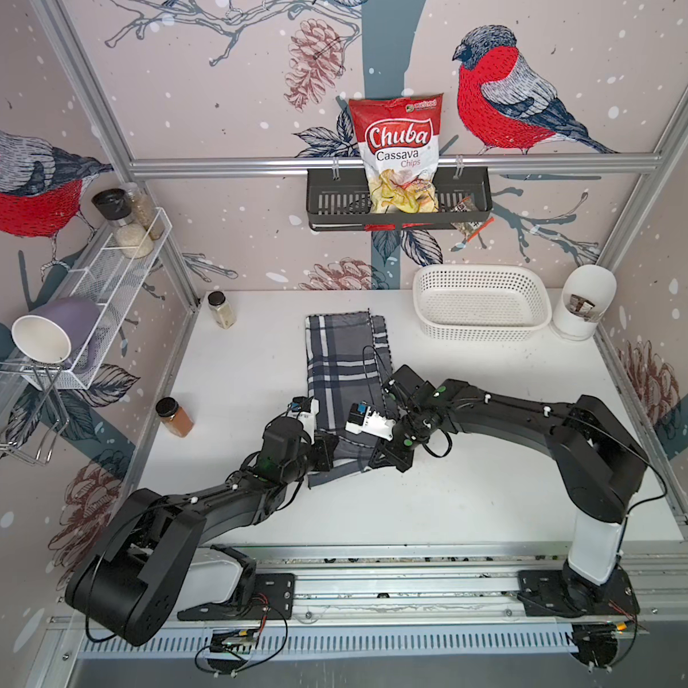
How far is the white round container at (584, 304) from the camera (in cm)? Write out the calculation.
Opposite edges: (575, 342), (594, 266)
Real size ≈ 20.4 cm
Size in the image = √((594 - 575)² + (342 - 266)²) = 78 px
Focal length ≈ 420 px
Distance from the camera = focal length × real size / size in the image = 420 × 20.4 / 78 = 109.8 cm
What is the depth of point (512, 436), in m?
0.574
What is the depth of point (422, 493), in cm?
87.5
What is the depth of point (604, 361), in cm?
110.0
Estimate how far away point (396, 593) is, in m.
0.764
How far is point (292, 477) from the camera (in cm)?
74.8
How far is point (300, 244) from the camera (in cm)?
116.2
